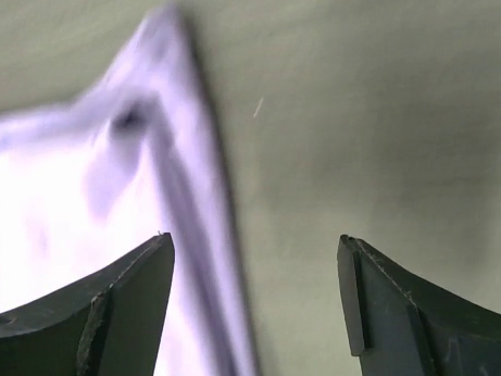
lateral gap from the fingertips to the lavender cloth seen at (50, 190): Left 5 inches.
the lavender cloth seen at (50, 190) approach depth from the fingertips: 3 inches.
